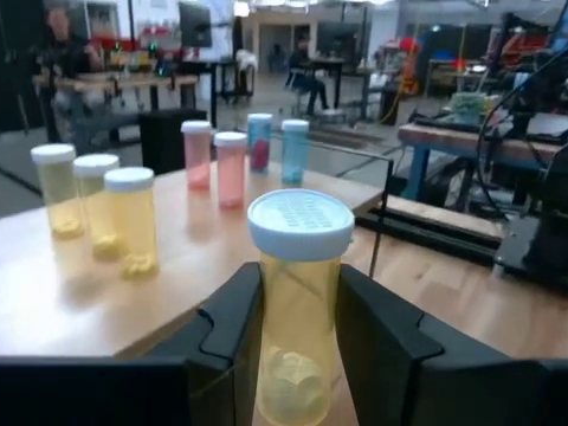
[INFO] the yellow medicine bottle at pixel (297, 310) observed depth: 9.2 centimeters.
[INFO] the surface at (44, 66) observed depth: 308.3 centimeters.
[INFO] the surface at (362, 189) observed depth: 39.3 centimeters.
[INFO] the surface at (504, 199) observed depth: 251.2 centimeters.
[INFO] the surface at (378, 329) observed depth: 7.5 centimeters.
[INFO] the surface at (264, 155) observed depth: 41.8 centimeters.
